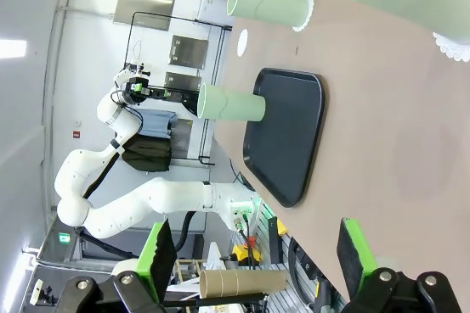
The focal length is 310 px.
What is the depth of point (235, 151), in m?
0.966
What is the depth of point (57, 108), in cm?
370.0
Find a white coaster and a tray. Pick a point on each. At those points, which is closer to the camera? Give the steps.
White coaster: pixel (456, 51), depth ≈ 27.8 cm
Tray: pixel (279, 147), depth ≈ 67.3 cm
Compare the depths: 27.8 < 67.3
Closer to the camera: white coaster
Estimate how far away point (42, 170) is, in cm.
363.7
